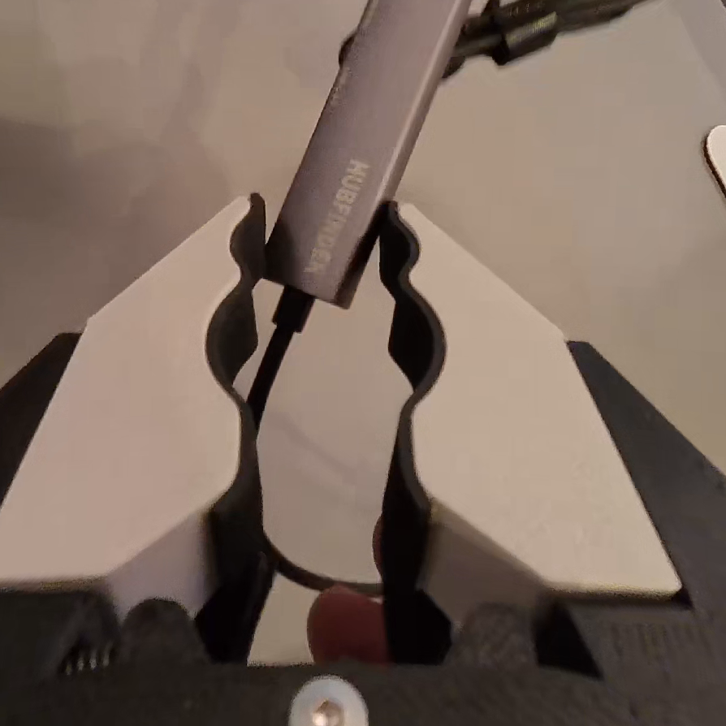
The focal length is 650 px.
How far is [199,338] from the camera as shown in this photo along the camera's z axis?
0.300 feet

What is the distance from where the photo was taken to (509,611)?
0.065m

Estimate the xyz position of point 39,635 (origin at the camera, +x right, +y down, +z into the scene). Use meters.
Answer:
(-0.029, 0.024, 0.061)

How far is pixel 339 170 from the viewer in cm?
13.0

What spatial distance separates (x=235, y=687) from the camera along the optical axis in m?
0.055

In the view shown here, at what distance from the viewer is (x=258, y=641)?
22.5 cm

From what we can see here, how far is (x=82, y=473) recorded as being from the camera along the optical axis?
0.242 ft

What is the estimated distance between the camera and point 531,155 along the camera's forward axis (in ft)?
1.156

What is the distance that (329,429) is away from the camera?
25.7cm

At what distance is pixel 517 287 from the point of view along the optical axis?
318mm
